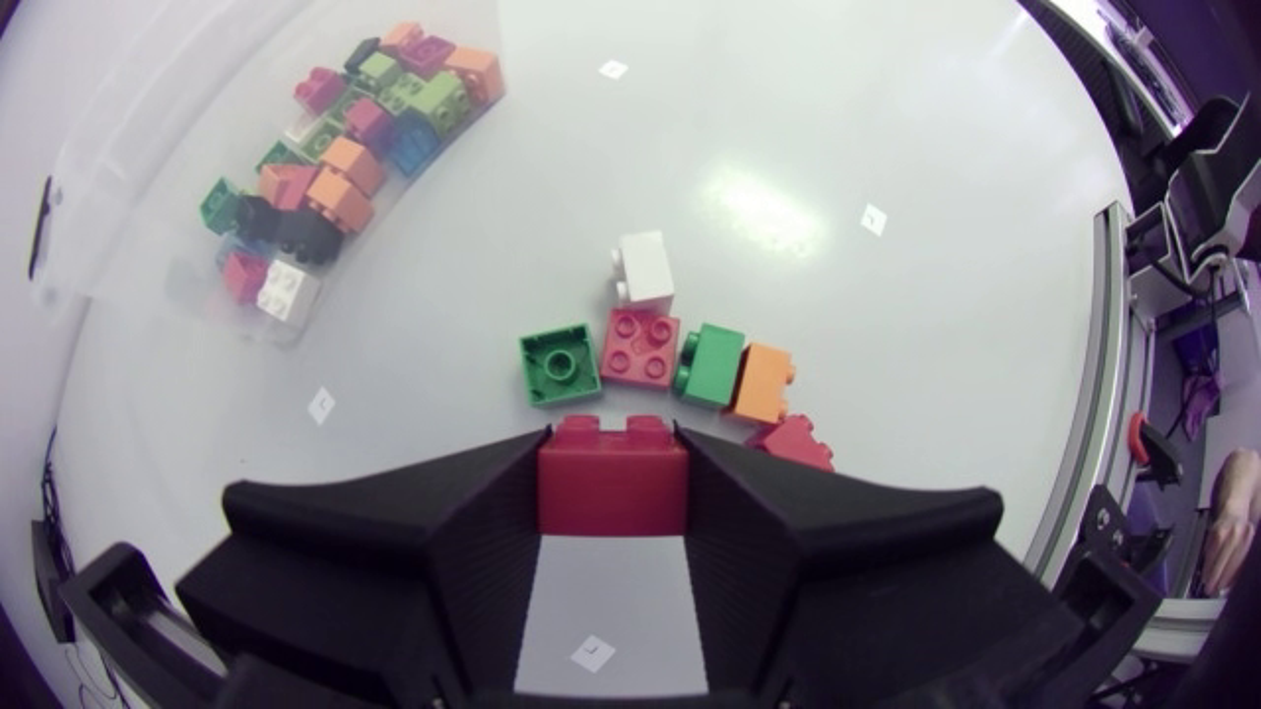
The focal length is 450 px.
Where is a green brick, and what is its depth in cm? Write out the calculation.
Pixel: (558, 355)
Endpoints: (551, 331), (566, 400)
Size in the image = √((566 − 551)² + (400 − 331)²) = 71 px
True size ≈ 3.2 cm
Distance from the camera = focal length × true size / size in the image = 450 × 3.2 / 71 = 20.3 cm
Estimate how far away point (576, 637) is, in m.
0.177
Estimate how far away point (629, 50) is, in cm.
27.6
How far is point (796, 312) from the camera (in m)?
0.217
